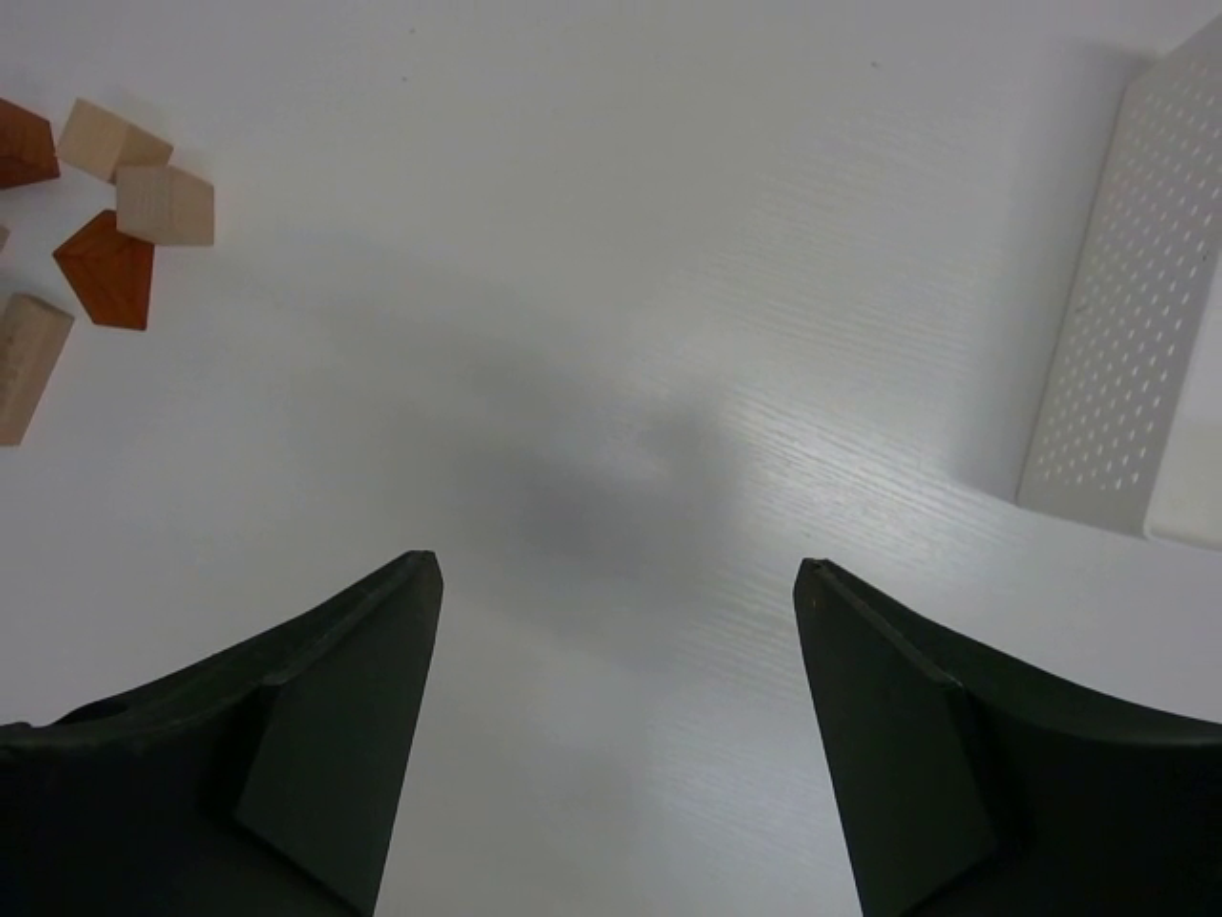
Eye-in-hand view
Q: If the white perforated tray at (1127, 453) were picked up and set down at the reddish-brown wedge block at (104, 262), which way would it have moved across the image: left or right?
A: left
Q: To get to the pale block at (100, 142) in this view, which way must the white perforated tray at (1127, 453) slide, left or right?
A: left
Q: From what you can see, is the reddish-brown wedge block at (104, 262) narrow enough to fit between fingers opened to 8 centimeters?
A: yes
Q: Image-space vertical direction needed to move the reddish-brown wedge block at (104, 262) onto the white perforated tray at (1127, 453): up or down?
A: down
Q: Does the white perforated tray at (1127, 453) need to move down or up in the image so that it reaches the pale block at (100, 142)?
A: up
